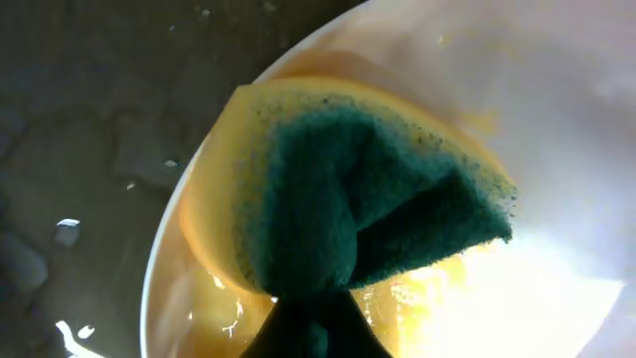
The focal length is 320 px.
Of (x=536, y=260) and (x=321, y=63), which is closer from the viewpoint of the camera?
(x=321, y=63)

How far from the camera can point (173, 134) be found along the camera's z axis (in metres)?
0.085

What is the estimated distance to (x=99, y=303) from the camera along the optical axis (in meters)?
0.095

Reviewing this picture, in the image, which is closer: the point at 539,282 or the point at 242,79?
the point at 242,79

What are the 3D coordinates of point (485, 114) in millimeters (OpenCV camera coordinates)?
(49, -19, 94)

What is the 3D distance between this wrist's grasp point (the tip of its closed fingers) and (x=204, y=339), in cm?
4.0

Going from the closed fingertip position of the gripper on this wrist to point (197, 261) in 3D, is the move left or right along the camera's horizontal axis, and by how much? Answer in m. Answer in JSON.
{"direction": "left", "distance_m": 0.035}

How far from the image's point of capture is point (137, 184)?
87 mm

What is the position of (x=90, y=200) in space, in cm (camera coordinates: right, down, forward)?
(-6.2, 0.6, 8.7)

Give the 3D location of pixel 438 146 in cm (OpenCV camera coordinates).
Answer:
(3.4, -0.9, 9.3)

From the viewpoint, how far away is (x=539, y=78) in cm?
9.3

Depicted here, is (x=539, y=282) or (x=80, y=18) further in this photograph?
(x=539, y=282)

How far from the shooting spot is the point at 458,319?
0.113m

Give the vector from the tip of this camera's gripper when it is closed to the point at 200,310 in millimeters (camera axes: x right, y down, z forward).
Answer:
(-36, 7, 4)

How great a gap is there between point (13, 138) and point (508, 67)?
0.132m

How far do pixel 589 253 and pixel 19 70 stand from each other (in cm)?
18.1

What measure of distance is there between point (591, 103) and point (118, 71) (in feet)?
0.444

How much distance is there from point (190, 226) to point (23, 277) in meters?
0.049

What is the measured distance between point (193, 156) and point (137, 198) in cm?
2.0

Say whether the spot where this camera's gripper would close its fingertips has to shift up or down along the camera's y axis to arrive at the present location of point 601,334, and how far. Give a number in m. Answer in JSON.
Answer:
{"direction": "down", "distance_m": 0.028}

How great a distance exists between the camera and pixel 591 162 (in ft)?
0.344

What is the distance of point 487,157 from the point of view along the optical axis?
0.322 ft

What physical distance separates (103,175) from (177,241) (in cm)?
2.6

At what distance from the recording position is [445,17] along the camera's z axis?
8.5 cm

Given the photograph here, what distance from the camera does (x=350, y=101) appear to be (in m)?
0.085
